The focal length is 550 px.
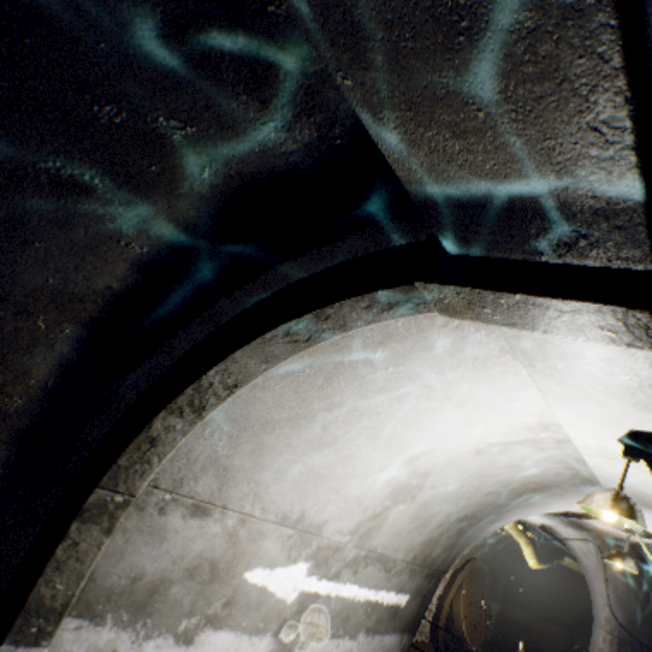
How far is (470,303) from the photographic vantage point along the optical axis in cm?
232

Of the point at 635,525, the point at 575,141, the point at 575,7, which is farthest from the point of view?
the point at 635,525

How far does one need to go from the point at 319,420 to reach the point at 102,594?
5.78 feet

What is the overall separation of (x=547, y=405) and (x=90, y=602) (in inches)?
130

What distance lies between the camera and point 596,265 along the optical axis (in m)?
1.90

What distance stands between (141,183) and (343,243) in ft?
2.80

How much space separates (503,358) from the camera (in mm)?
3328

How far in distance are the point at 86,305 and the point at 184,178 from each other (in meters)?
0.83

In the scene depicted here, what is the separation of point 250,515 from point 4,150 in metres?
2.85

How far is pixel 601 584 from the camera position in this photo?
969 centimetres

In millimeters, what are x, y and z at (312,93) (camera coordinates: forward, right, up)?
(1957, -30, 741)

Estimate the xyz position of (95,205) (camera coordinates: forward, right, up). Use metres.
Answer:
(2.41, -0.90, 0.45)

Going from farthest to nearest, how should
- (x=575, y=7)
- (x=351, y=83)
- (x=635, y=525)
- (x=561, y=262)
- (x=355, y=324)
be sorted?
(x=635, y=525) → (x=355, y=324) → (x=561, y=262) → (x=351, y=83) → (x=575, y=7)

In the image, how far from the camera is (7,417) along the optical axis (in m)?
2.84

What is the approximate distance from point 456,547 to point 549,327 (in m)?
5.42

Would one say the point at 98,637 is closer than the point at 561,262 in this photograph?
No

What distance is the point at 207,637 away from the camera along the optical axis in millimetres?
4089

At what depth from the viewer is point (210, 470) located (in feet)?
12.1

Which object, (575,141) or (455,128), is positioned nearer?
(575,141)

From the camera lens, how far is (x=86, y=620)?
337 cm

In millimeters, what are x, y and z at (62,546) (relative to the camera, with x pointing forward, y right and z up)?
(2962, -1393, -1194)

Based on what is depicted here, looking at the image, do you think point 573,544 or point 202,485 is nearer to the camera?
point 202,485

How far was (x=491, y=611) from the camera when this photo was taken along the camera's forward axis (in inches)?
700
